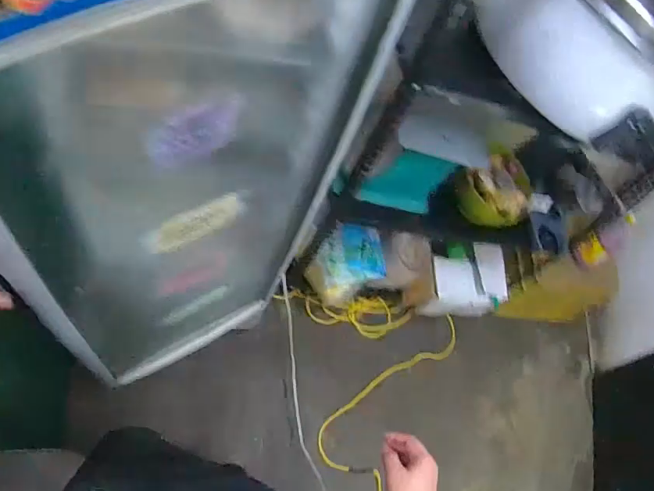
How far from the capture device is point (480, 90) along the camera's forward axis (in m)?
0.828

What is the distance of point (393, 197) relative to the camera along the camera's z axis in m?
1.061

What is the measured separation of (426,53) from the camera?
0.743 m

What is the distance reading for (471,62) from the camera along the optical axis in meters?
0.792

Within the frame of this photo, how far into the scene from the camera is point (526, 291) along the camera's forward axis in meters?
1.587

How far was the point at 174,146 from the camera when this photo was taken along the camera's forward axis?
403 millimetres

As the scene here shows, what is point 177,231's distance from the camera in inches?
21.83

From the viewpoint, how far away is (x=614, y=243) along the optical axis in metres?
1.442
